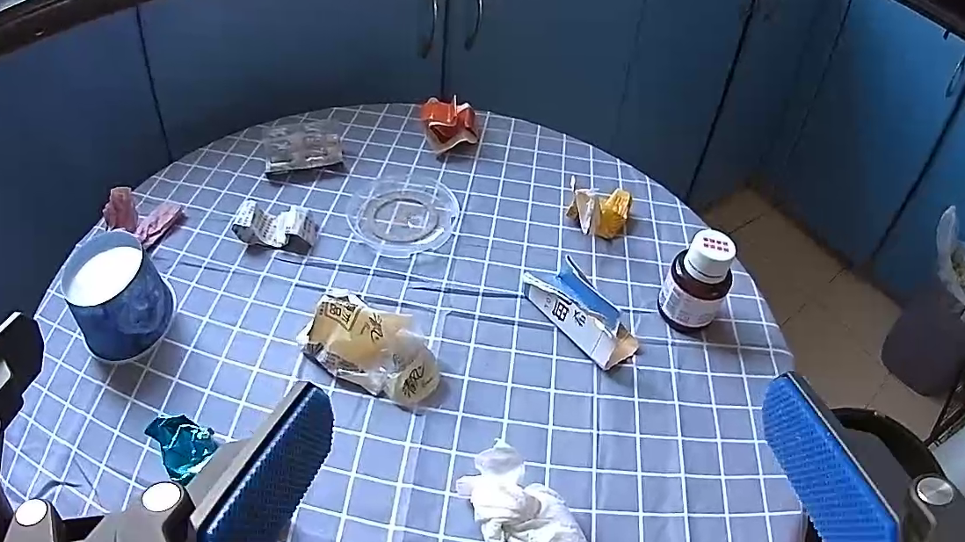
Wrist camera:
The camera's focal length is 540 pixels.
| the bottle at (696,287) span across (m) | 0.043 |
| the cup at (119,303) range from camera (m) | 0.259 |
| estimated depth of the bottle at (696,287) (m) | 0.347 |
